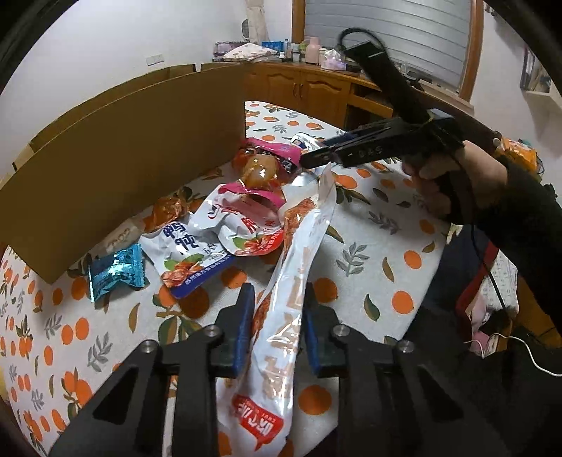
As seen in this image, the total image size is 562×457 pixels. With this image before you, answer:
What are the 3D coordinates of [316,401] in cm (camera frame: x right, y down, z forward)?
(2.3, 10.5, 10.4)

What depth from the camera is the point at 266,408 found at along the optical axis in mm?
65

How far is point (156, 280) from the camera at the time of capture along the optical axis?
6.07 inches

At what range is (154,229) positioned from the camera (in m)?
0.175

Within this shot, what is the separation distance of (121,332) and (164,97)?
20.1 cm

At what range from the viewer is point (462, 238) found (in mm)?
445

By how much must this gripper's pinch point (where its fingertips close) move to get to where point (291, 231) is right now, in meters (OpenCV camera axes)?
(0.007, -0.036, 0.002)

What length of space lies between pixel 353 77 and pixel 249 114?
1057 mm

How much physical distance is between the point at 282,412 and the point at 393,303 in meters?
0.125

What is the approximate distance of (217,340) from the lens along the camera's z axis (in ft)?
0.236

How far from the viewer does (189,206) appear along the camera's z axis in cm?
20.8

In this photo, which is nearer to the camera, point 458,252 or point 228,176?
point 228,176

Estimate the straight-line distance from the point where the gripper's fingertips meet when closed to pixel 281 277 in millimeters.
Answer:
29

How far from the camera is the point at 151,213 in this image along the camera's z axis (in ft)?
0.659

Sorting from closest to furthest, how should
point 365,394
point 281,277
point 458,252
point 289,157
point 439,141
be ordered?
1. point 365,394
2. point 281,277
3. point 439,141
4. point 289,157
5. point 458,252

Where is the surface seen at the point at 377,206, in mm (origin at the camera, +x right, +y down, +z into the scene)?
(108, -31, 219)

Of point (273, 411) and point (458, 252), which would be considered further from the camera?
point (458, 252)

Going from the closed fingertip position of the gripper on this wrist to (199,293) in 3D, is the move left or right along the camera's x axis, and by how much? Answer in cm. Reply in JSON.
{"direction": "left", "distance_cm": 6.0}

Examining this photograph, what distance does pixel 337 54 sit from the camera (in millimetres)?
1058

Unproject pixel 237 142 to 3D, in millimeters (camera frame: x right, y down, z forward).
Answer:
(-52, -115, 250)

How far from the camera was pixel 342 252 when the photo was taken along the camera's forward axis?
18.0cm

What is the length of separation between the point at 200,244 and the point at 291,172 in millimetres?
130

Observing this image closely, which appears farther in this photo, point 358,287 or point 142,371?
point 358,287

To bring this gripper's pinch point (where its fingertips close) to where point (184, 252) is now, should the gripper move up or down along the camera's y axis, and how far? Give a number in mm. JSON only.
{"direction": "up", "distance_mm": 21}

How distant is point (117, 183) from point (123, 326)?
13.0 cm

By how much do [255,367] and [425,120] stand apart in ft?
0.714

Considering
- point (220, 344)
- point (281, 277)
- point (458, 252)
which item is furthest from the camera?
point (458, 252)
